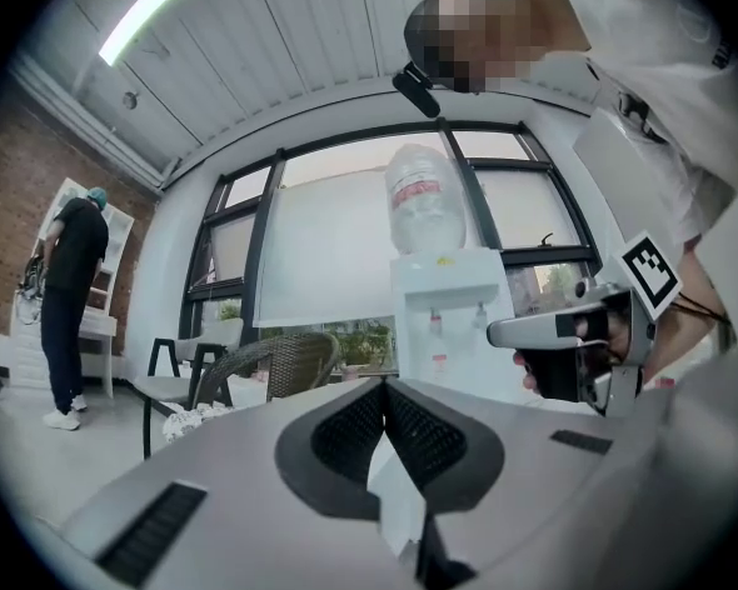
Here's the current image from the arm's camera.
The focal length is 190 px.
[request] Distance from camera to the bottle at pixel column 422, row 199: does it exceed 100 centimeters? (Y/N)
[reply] N
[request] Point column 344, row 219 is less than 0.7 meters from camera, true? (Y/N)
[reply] N
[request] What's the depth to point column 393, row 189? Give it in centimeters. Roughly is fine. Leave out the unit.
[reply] 61
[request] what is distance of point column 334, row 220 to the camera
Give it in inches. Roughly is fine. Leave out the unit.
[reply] 52
